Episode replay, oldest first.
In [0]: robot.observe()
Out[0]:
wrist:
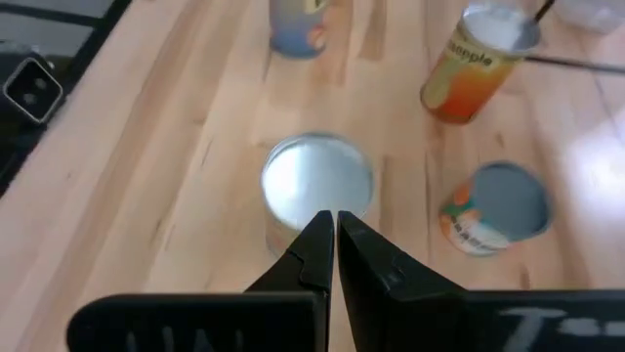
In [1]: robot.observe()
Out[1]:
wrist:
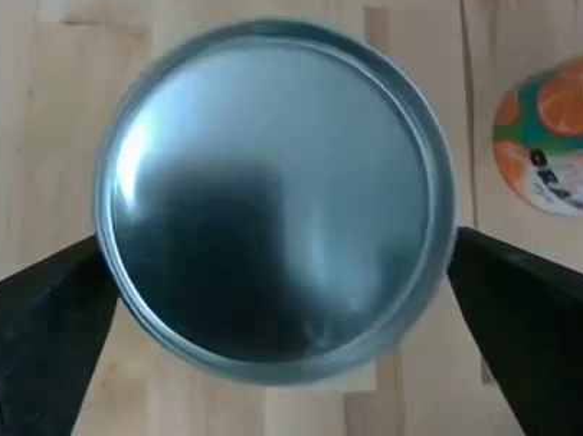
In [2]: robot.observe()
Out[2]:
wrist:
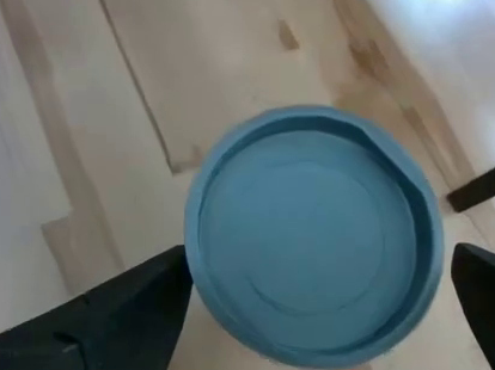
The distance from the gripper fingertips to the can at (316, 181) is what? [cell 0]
approximately 8.0 centimetres
